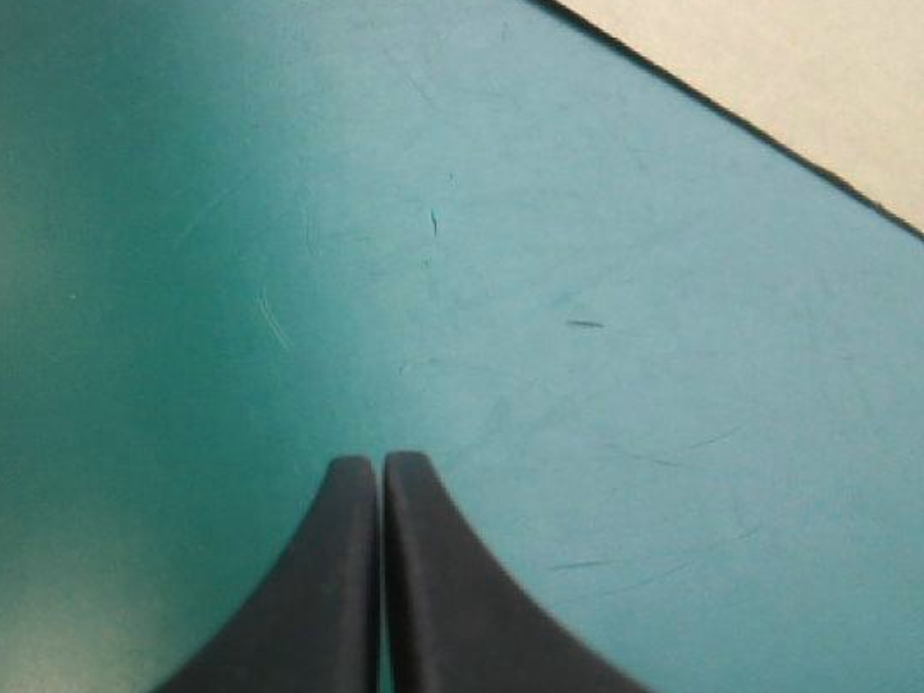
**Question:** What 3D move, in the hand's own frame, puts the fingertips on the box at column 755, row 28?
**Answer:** right by 11.7 cm; up by 5.6 cm; forward by 17.0 cm

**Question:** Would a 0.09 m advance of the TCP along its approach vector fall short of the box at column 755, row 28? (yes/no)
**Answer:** yes

